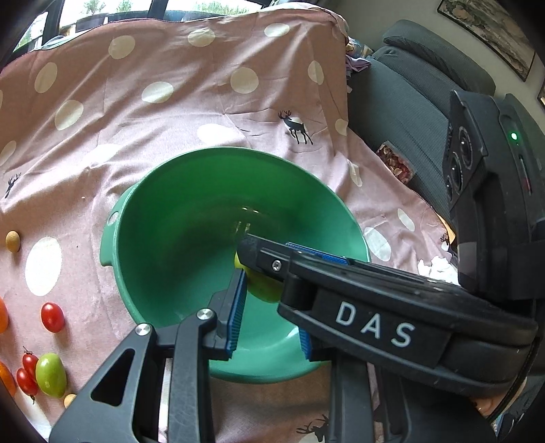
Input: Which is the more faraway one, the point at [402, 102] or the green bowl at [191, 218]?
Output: Farther: the point at [402, 102]
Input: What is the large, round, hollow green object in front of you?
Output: A green plastic bowl.
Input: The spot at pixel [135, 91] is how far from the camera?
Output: Somewhere near 11.4 inches.
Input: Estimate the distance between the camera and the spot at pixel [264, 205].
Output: Close to 9.6 inches.
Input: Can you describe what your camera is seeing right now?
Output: A black gripper is reaching into a large bowl on a table with a polka-dot cloth, with some small fruits or vegetables lying to the left.
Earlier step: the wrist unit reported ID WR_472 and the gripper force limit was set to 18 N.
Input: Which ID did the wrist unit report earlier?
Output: The wrist unit reported ID WR_472.
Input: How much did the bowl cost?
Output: I can't tell the bowl's price from a photo.
